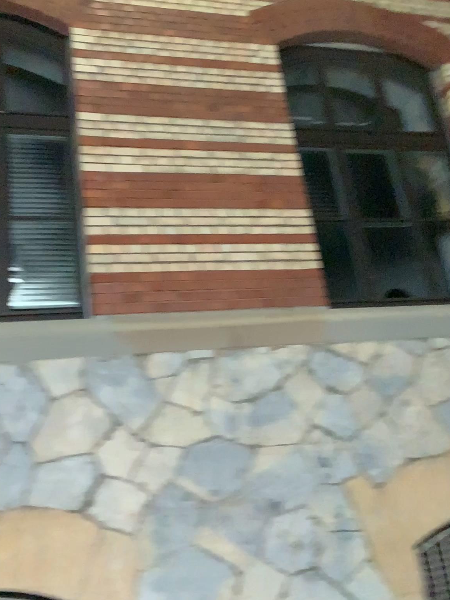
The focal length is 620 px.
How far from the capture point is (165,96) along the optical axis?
475 cm

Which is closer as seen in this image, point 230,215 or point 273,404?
point 273,404

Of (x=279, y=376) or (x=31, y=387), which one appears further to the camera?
(x=279, y=376)

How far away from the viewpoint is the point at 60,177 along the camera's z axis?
461cm

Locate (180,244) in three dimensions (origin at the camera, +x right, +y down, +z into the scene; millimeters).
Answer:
(-313, -389, 4362)

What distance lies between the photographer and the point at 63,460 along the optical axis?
3561 millimetres

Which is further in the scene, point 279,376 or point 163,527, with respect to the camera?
point 279,376

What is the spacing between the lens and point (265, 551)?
3.70 m

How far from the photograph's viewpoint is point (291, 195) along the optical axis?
474 centimetres

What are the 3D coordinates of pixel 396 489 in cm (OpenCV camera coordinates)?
(109, 120, 405)

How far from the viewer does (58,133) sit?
4.69 meters

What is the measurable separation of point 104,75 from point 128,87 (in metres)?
0.20

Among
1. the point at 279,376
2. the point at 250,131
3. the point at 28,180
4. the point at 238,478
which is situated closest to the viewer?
the point at 238,478

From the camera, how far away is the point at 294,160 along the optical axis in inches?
191

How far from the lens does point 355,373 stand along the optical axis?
4276mm

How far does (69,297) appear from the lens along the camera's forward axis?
14.4 feet

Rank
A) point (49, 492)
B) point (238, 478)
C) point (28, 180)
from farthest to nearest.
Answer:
1. point (28, 180)
2. point (238, 478)
3. point (49, 492)

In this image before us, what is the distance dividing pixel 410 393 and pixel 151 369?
5.92 ft

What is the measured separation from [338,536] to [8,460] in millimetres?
1994

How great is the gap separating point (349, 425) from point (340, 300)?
1.08m

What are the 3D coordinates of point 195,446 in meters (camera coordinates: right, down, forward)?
(-0.18, 0.88, 3.80)

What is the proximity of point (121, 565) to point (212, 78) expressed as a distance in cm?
357

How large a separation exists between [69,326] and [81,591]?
1495 mm
